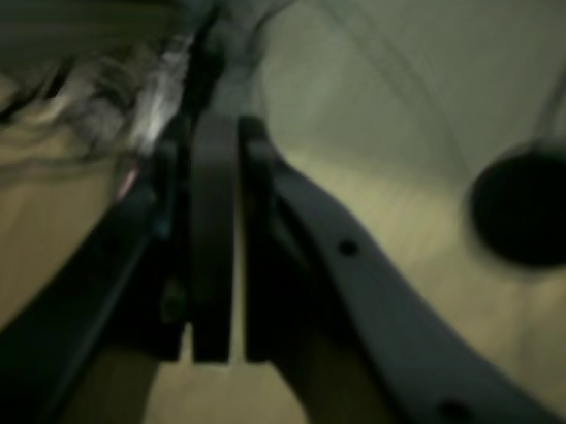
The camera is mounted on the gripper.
<question>Which one's nearer, the spot at <327, 253> or the spot at <52, 372>? Tell me briefly.</question>
<answer>The closer one is the spot at <52, 372>.</answer>
<question>Answer this for the image: the spot at <484, 380> closer to the camera than the spot at <138, 215>? True or false?</question>
<answer>True.</answer>
<question>If you measured straight from the spot at <357, 381> to the spot at <327, 253> with a ruler, what would you get? Measure in mm. Tell me briefly.</question>
<answer>Best guess: 19 millimeters.</answer>
